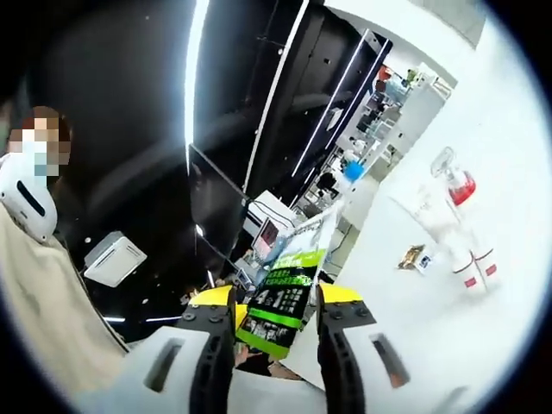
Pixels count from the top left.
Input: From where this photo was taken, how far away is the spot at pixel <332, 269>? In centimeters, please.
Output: I'd say 290.1 cm.
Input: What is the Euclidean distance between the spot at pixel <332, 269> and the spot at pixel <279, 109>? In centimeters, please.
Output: Looks like 299.1 cm.
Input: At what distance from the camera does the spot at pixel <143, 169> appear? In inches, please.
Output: About 69.7 in.
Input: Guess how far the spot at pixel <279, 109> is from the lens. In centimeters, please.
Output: That's 296.6 cm.
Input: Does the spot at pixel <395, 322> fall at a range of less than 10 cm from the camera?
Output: no
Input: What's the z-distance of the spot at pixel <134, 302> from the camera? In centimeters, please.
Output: Looks like 284.3 cm.
